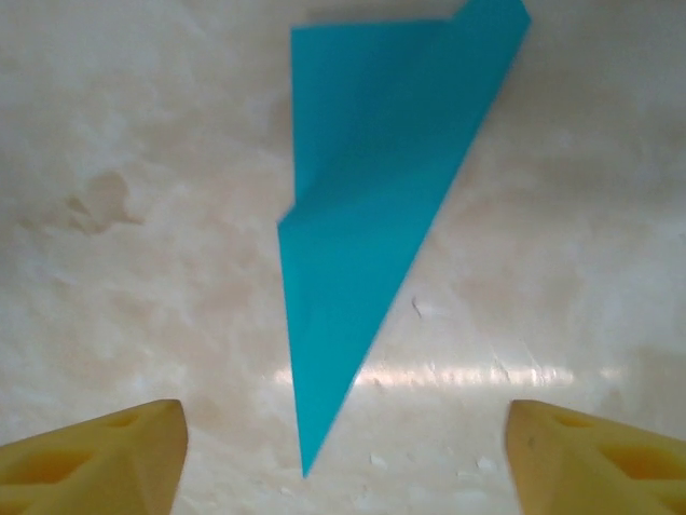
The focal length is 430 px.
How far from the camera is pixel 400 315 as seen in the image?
0.567 feet

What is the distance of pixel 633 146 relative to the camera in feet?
0.45

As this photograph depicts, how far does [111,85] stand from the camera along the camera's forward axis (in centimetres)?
18.6

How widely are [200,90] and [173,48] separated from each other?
0.02 meters

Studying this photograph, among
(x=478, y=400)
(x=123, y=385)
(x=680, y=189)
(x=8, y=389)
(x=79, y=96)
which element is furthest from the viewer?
(x=8, y=389)

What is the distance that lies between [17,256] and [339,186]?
0.616ft

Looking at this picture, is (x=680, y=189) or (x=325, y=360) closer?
(x=680, y=189)

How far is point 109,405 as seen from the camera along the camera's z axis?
0.773 feet

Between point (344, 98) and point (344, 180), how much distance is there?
30mm

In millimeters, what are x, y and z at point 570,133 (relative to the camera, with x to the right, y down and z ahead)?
(76, -41, 140)

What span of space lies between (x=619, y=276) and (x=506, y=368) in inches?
2.07

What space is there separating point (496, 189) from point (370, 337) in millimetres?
77

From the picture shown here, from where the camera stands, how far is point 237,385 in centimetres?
20.5

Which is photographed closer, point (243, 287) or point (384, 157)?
point (384, 157)

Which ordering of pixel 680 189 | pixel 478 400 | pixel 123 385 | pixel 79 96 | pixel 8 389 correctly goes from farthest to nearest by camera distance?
1. pixel 8 389
2. pixel 123 385
3. pixel 79 96
4. pixel 478 400
5. pixel 680 189

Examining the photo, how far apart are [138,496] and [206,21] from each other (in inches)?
6.51

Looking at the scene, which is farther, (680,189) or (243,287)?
(243,287)

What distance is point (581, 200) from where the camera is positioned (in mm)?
144

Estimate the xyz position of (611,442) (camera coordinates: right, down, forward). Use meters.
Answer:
(0.045, 0.031, 0.070)

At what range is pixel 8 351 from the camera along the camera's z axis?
0.25 meters

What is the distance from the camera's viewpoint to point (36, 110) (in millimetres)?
202

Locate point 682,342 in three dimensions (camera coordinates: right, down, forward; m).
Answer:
(0.118, 0.030, 0.145)

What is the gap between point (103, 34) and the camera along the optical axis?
182mm
